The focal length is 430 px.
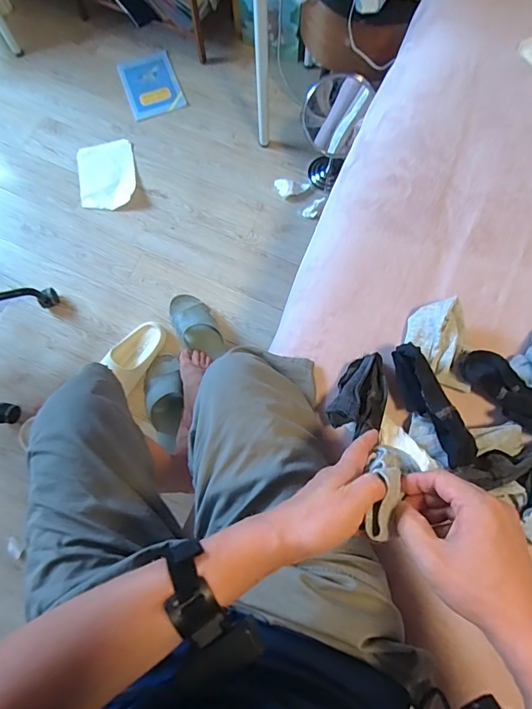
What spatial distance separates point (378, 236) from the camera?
65.7 centimetres

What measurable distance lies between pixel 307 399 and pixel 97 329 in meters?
0.852

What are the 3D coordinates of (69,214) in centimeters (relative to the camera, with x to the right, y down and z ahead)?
(-60.0, -42.7, 130.9)

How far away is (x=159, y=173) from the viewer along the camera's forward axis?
136.0cm

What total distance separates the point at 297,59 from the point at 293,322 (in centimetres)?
119.8

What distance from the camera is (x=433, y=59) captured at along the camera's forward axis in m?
0.739

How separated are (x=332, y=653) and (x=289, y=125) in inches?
56.59

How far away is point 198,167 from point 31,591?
48.40 inches

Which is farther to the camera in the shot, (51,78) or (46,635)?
(51,78)

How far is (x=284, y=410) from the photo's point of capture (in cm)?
55.2

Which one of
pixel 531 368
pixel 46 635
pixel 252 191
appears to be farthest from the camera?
pixel 252 191

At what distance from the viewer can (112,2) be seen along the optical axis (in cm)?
139.2

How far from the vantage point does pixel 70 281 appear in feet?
4.158

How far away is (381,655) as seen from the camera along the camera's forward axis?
1.437ft

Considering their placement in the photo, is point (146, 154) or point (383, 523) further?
point (146, 154)

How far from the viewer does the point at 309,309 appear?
653 mm

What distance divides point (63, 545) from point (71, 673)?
9.31 inches

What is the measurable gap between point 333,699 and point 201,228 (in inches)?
46.54

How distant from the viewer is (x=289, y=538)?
0.353 meters

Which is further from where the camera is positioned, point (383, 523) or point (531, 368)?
point (531, 368)

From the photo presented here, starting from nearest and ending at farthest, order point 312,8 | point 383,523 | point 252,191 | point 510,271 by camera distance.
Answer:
point 383,523 → point 510,271 → point 312,8 → point 252,191

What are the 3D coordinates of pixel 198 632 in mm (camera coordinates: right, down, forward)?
(-54, 219, 338)

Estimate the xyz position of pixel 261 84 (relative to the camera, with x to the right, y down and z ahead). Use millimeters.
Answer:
(-12, -727, 1153)
